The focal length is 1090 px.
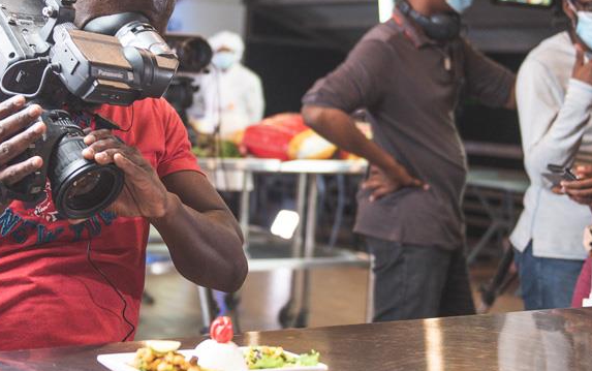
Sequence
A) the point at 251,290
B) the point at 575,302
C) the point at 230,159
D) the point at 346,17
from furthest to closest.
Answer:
the point at 346,17, the point at 251,290, the point at 230,159, the point at 575,302

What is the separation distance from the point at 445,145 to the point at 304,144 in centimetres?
185

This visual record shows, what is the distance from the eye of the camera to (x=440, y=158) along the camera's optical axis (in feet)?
9.70

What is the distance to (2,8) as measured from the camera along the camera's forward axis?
125 centimetres

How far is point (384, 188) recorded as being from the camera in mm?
2933

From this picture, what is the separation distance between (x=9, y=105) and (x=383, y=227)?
1852 millimetres

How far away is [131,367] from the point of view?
46.4 inches

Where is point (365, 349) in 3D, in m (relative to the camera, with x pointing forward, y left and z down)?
(1.45, -0.09, 0.21)

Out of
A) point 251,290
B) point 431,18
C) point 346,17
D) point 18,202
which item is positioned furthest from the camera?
point 346,17

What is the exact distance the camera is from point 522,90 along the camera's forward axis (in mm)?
2900

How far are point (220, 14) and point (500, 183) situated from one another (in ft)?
15.5

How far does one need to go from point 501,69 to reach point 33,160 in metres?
2.29

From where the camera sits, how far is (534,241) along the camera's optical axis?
9.39 feet

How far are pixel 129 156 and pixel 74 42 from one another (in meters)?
0.18

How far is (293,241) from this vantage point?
4816 millimetres

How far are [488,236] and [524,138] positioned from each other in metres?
4.95

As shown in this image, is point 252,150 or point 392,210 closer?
point 392,210

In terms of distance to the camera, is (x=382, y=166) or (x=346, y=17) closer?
(x=382, y=166)

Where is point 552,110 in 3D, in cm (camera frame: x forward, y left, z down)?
(284, -65, -19)

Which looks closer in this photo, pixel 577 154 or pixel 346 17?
pixel 577 154

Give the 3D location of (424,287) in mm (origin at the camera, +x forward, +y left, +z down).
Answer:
(2900, -331, 265)

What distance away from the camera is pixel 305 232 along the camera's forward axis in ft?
16.1

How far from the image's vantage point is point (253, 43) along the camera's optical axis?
11818mm
